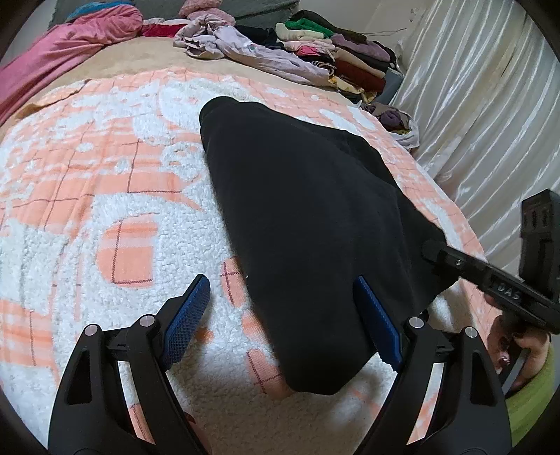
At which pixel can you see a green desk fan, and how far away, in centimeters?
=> I can't tell, because I don't see any green desk fan.
Point to the crumpled lilac garment, then give the depth in centimeters.
=> (x=252, y=52), 60.0 cm
please estimate depth for pixel (x=285, y=91)
=> around 46.9 cm
